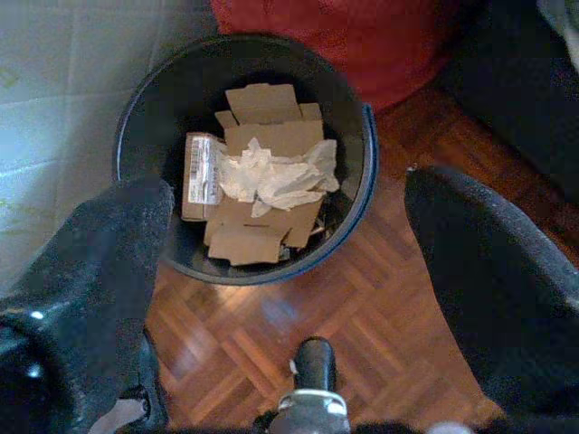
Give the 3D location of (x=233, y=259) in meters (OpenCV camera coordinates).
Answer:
(-0.069, 0.061, 0.472)

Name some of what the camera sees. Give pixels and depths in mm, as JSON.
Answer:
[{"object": "small labelled box", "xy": [202, 175], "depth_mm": 526}]

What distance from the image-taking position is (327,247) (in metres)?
0.377

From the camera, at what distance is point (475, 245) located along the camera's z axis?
72 mm

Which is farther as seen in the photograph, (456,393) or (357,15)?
(456,393)

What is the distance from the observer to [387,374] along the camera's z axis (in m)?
0.612

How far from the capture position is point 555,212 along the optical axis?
25.02 inches

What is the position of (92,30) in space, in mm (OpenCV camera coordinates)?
(-209, -197, 392)

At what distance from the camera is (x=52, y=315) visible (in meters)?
0.054

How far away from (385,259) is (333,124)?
0.279 m

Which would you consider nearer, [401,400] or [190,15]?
[190,15]

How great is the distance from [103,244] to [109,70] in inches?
18.08

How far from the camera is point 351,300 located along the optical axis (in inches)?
25.01

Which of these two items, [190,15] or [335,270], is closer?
[190,15]

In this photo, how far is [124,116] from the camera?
41.4 cm

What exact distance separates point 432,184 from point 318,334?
584 millimetres

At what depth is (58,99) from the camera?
42.5 centimetres
